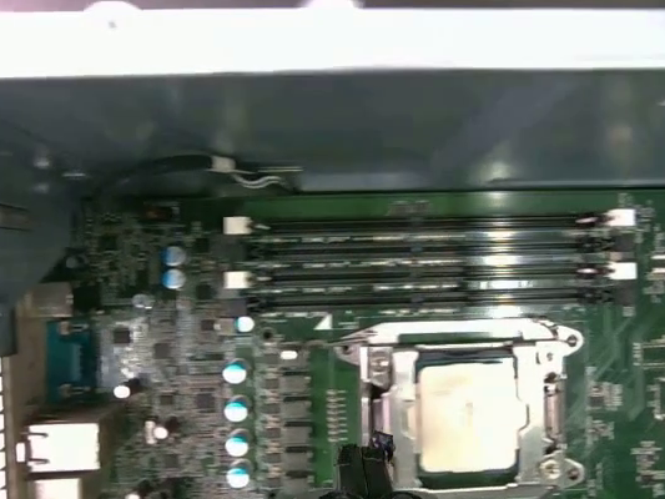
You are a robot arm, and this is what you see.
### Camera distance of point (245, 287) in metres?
0.185 metres.

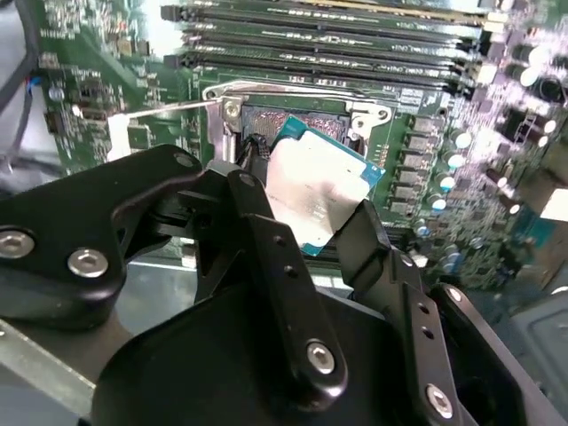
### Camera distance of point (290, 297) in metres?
0.070 metres.

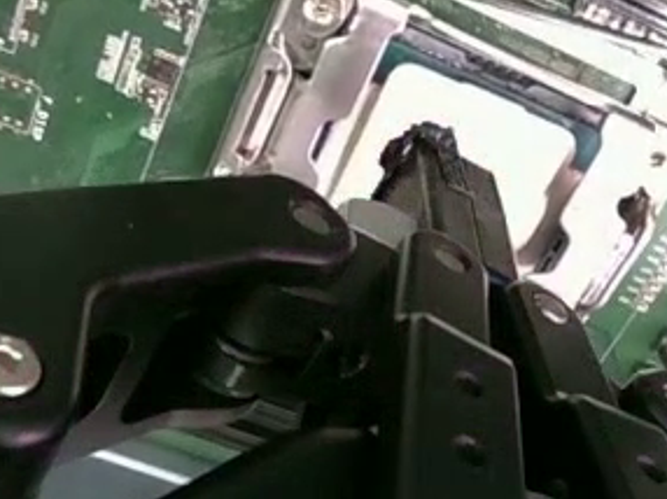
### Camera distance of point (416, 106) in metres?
0.171 metres.

